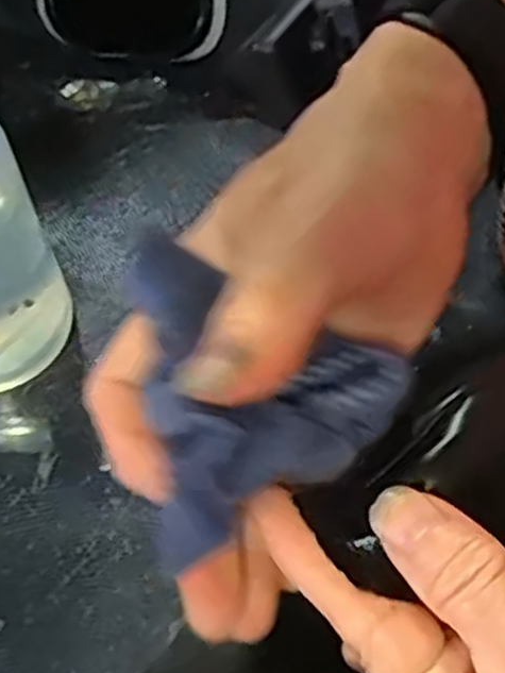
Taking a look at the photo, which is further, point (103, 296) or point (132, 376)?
point (103, 296)

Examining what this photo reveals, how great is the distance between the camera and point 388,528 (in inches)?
7.43

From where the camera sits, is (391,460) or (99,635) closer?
(391,460)

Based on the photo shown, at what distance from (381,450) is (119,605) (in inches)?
4.30

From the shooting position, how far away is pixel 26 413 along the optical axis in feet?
0.982

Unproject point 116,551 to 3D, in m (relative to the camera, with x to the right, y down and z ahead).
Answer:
(-0.046, 0.072, 0.272)

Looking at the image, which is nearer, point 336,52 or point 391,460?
point 391,460

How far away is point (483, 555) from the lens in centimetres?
17.5

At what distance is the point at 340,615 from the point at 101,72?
275 mm

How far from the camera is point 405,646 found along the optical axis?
0.610 ft

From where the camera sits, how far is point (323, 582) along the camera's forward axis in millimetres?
191

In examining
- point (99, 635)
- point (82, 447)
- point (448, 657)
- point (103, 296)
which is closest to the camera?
point (448, 657)

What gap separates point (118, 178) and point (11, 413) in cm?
12.0

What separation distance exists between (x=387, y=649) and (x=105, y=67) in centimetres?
28.5

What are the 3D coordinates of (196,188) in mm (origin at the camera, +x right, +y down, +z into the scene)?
(-24, -62, 362)

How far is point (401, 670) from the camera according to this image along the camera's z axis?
186 mm

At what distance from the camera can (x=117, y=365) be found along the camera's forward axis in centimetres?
20.2

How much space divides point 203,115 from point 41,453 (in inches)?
7.09

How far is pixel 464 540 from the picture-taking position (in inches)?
7.06

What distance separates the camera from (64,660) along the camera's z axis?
25.1cm

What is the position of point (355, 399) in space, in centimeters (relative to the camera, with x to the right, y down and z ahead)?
(2.4, 1.5, 19.0)

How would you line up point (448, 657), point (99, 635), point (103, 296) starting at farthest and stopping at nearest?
point (103, 296)
point (99, 635)
point (448, 657)

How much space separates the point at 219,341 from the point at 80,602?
0.413 feet
